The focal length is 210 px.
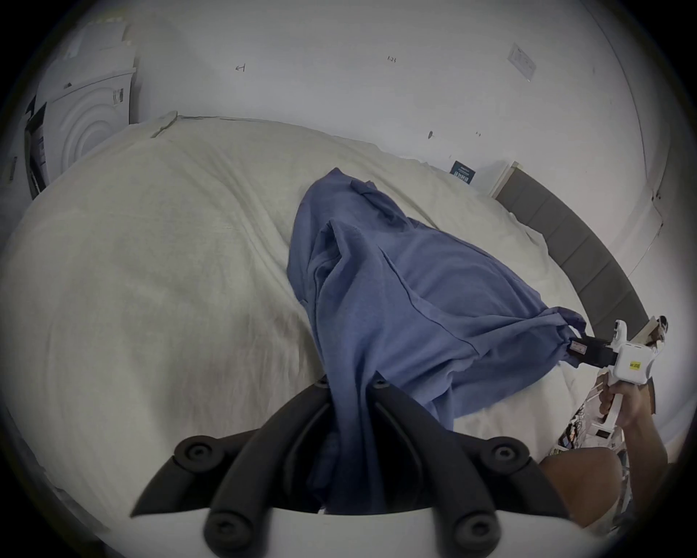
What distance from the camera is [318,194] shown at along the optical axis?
27.8 centimetres

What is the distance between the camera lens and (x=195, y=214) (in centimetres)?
20.2

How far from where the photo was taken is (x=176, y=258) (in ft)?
0.528

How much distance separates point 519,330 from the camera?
18.2cm

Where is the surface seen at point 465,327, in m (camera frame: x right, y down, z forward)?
(0.119, 0.049, 0.185)

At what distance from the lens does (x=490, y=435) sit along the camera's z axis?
13.7 cm

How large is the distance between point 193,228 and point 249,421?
0.207 meters

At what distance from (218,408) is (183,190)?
0.286 metres

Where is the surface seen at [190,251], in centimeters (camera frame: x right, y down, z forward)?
(-16.4, -2.9, 17.2)

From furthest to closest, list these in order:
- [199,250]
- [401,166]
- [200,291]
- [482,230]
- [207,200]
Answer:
[401,166], [482,230], [207,200], [199,250], [200,291]

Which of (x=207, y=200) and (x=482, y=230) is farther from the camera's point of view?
(x=482, y=230)

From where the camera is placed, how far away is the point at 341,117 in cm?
76.9

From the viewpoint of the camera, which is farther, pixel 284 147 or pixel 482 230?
pixel 482 230

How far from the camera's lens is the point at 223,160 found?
0.303 meters

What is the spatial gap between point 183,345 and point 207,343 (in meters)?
0.021

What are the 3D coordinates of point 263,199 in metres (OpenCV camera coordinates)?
(-0.117, -0.110, 0.257)

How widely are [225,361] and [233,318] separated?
0.037 m

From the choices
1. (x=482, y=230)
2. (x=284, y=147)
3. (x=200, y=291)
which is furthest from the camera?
(x=482, y=230)

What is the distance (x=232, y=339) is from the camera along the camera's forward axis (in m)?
0.141

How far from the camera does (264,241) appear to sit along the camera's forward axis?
21.1 cm

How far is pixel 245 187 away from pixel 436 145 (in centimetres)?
106.6

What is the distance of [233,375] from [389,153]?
3.093 ft
